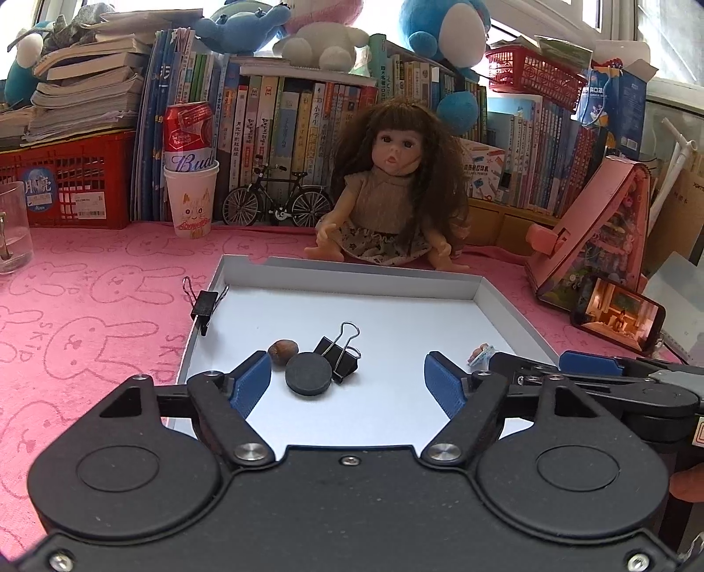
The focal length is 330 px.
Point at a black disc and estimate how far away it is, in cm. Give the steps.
Location: (309, 372)
Opposite edges: (285, 374), (331, 374)
Size in pixels = 331 - 285 = 46 px
Actual size ≈ 3.3 cm
Depth = focal length × actual size / size in pixels = 330 × 3.3 / 46 = 23.7 cm
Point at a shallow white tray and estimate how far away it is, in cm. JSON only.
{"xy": [407, 314], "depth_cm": 33.8}
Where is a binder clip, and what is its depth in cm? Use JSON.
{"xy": [203, 304], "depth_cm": 23.3}
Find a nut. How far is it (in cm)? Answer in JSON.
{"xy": [282, 350], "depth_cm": 23.2}
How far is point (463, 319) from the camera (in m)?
0.35
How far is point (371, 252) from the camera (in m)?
0.46
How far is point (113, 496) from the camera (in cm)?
3.7
